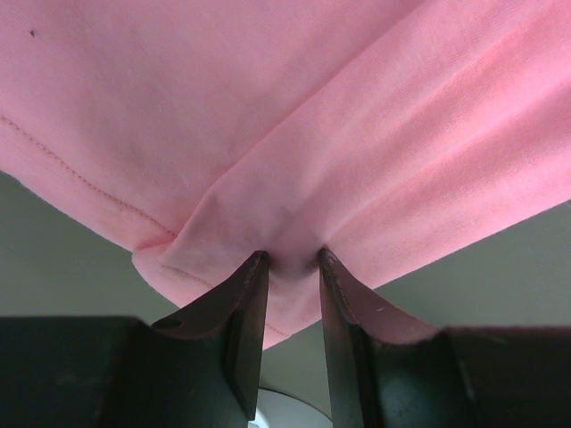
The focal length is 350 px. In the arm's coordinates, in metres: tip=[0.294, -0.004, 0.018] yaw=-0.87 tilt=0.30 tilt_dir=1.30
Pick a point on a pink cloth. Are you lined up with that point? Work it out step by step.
Pink cloth: at (357, 134)
Spot straight below the gripper: (292, 259)
Offset right in the picture ≈ 0.022 m
Offset up in the picture ≈ 0.057 m
Picture right, in the arm's axes = (cos(yaw), sin(yaw)) = (cos(-0.87), sin(-0.87)) = (0.645, -0.764)
Picture up, in the arm's axes = (-sin(yaw), cos(yaw)) = (0.764, 0.645)
Move = offset right × picture right + offset up × picture up = 0.022 × (0.645, -0.764) + 0.057 × (0.764, 0.645) = (0.058, 0.020) m
Target = tip + move = (0.294, -0.004) + (0.058, 0.020) = (0.352, 0.016) m
Length of the move = √(0.058² + 0.020²) = 0.061 m
Lined up (within 0.02 m)? 0.061 ≥ 0.02, so no
